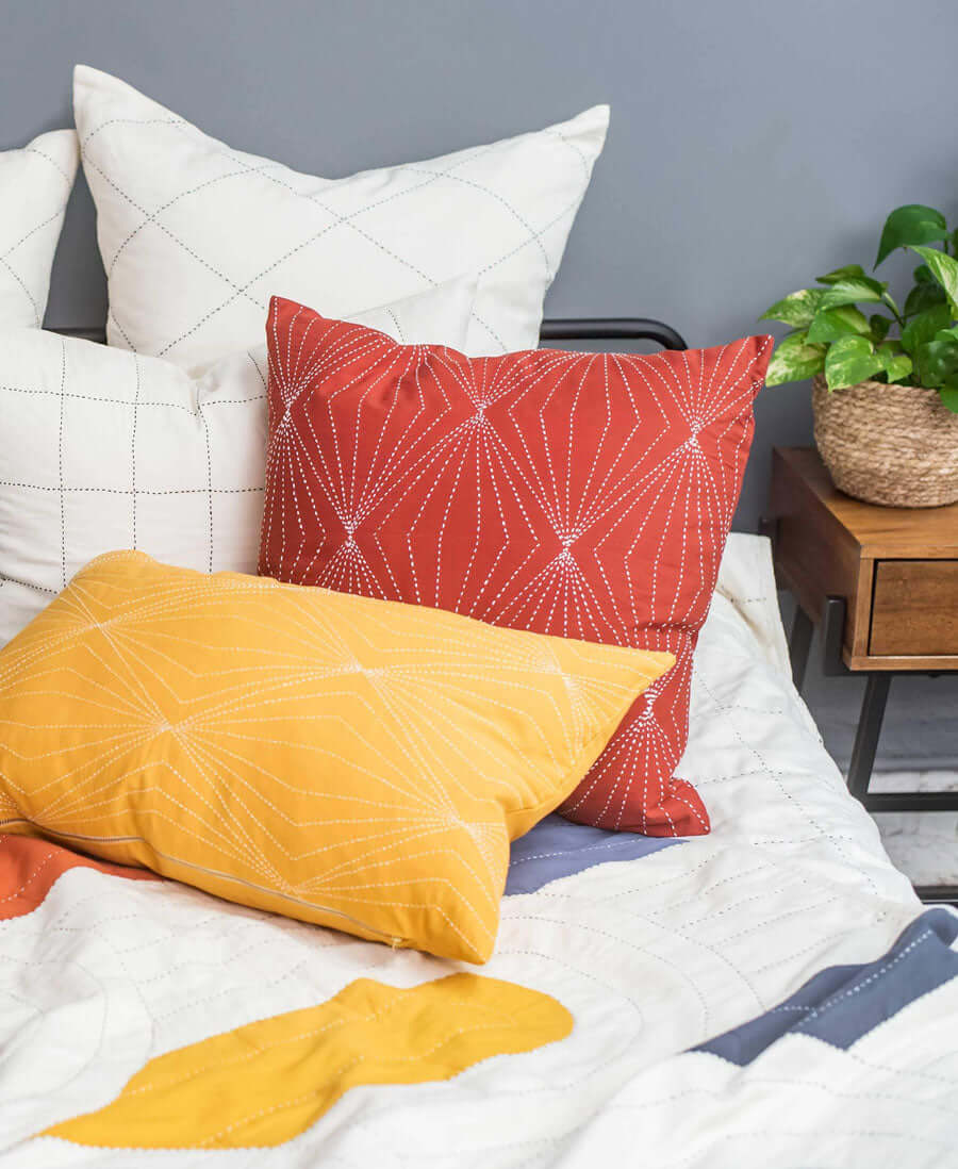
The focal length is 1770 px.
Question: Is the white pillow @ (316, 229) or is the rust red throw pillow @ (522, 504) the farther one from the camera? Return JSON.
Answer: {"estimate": "white pillow"}

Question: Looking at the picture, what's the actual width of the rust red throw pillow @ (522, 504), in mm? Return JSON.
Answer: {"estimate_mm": 471}

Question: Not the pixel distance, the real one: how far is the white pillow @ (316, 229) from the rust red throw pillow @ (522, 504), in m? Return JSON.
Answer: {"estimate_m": 0.540}

